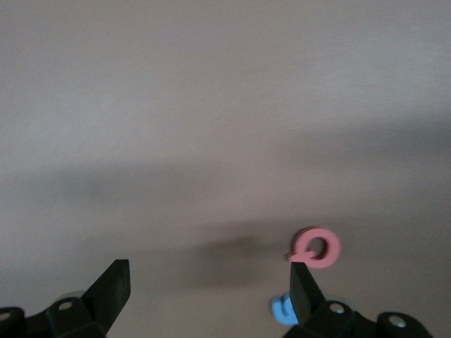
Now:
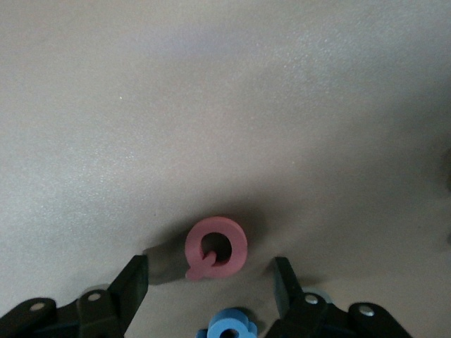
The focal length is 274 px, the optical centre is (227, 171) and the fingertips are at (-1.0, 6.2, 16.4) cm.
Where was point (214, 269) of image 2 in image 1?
[311, 261]
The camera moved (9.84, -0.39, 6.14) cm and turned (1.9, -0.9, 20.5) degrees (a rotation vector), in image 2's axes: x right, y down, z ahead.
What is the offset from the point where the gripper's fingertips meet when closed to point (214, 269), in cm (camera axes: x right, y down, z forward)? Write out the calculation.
Match in image 1: (311, 261)
Lens distortion: small
Corrected for the turn = (311, 261) rotated by (-1.9, 0.9, -20.5) degrees = (345, 235)
Parallax in x = 345 - 214 = 131 px
Pixels from centre = 345 - 227 = 118 px
Depth = (focal length * move right - pixels from centre * move ahead) / parallax = (274 * 9.84 - 118 * 6.14) / 131 = (2696.16 - 724.52) / 131 = 1971.64 / 131 = 15.1 cm
Right of the camera = (x - centre x) * depth / focal length = (214 - 227) * 15.1 / 274 = -0.7 cm
Down from the camera = (y - centre y) * depth / focal length = (269 - 171) * 15.1 / 274 = 5.4 cm
Offset = (right, down, depth) - fingertips = (-0.7, 5.4, 15.1) - (-1.0, 6.2, 16.4) = (0.3, -0.8, -1.3) cm
Between the fingers? yes
